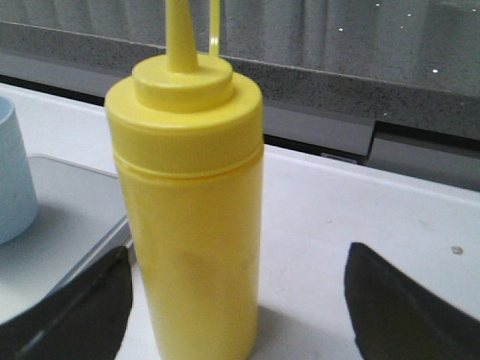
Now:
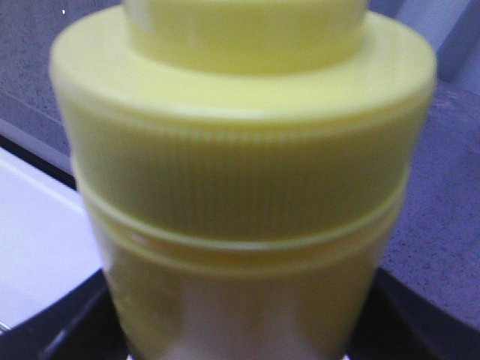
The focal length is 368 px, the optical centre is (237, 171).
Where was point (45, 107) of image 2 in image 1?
[92, 33]
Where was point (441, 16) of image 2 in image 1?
out of view
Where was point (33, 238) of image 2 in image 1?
[100, 142]
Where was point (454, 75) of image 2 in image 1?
out of view
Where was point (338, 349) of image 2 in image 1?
on the gripper
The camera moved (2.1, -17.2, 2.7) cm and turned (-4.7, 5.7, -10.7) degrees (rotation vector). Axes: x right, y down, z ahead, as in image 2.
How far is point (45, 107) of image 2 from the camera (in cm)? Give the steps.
In image 1: (92, 33)
Lens distortion: small
Corrected for the turn = (92, 33) rotated by (4.7, -5.7, 10.7) degrees = (75, -40)
Shift in y = -40 − 107 = -147 px
Pixels from centre = -40 − 171 = -211 px
Depth = (focal length × move down − pixels from centre × move ahead) ÷ shift = (368 × (-17.2) − (-211) × 2.7) ÷ (-147) = (-6329.6 − (-569.7)) ÷ (-147) = -5759.9 ÷ (-147) = 39.2 cm
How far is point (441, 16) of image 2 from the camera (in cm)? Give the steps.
In image 1: out of view, so can't triangulate
Depth by eye ≈ 73.8 cm
